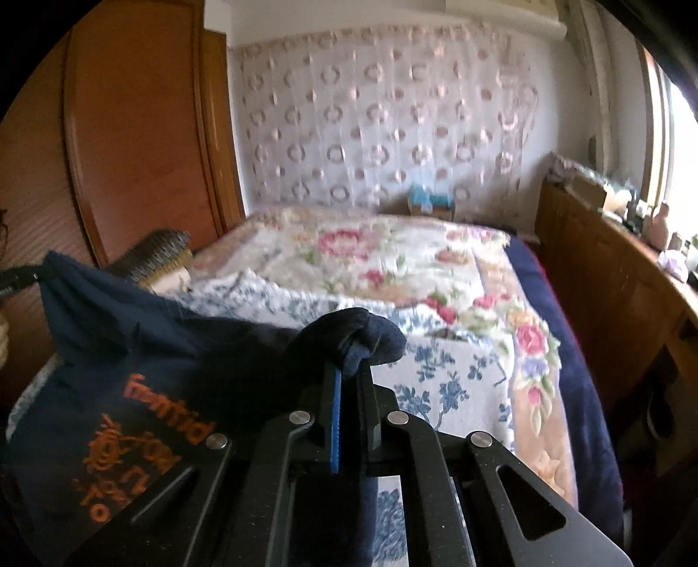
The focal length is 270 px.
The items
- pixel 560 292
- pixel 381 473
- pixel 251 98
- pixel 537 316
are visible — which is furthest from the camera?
pixel 251 98

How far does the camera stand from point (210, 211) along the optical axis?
1103 mm

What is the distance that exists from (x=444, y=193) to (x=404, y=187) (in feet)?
0.959

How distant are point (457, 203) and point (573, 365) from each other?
5.101 feet

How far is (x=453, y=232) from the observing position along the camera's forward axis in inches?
44.83

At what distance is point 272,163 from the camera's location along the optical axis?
185.3cm

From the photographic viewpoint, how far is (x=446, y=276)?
2.741ft

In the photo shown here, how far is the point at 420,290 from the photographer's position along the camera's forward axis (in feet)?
2.541

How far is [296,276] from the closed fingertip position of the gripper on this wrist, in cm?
76.4

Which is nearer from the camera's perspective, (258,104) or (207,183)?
(207,183)

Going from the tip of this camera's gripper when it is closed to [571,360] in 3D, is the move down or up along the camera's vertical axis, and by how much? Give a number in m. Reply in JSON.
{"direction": "down", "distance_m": 0.112}

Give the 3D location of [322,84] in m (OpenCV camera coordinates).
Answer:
(-0.169, -1.480, 1.441)

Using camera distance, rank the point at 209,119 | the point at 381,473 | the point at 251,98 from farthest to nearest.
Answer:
the point at 251,98 > the point at 209,119 > the point at 381,473

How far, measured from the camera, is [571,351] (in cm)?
48.9

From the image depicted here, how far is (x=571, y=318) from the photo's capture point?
114.9cm

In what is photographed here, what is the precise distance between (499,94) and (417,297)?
167.4 centimetres

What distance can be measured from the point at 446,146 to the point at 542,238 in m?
0.958

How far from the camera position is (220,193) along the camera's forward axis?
1154 mm

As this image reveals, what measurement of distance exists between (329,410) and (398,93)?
195.1 cm

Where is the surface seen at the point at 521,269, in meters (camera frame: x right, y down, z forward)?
(0.663, -0.108, 0.871)

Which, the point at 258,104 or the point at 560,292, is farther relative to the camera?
the point at 258,104

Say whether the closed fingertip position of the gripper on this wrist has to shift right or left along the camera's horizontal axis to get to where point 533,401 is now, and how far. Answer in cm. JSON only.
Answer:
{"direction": "right", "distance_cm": 35.3}

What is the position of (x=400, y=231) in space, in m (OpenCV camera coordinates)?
(0.236, -0.293, 1.158)

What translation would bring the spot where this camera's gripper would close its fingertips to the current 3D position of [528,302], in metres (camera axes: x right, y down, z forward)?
(0.561, -0.023, 0.568)

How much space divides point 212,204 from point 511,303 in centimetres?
128.1

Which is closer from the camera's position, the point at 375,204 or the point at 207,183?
the point at 207,183

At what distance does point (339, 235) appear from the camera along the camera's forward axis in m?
1.126
